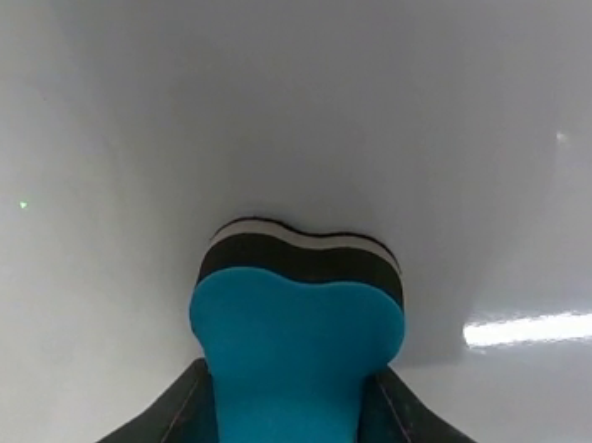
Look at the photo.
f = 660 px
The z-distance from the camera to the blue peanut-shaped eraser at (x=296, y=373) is 129 millimetres.
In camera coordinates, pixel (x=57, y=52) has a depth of 130 millimetres.
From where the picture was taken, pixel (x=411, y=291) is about 141 millimetres away.
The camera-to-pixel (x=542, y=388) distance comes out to 147 millimetres.
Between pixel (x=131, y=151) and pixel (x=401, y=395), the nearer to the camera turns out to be pixel (x=401, y=395).
